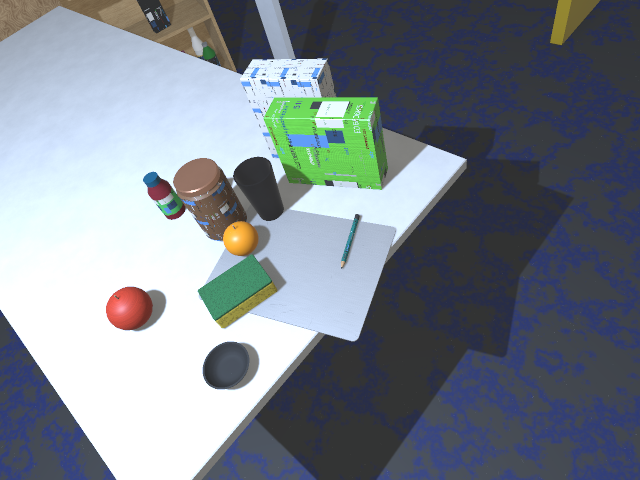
Which is the more faraway one, the bottle near (164, 196) or the jar near (208, 197)? bottle
Of the sponge near (237, 291) and point (568, 89), is the latter farther from the camera? Reply YES or NO. YES
Depth-wise, point (237, 244) or point (567, 262): which comes first? point (237, 244)
Which is further off, point (40, 79) or the box near (329, 140)? point (40, 79)
Can you tell how far point (342, 261) is from the camera (cm)? Number only. 76.8
How far into the scene is point (296, 115), counting from the camera (cm)? Number only. 77.4
what's the real distance the box near (329, 140) to the bottle near (164, 196)
Report lengths in cm. Number only. 35.0
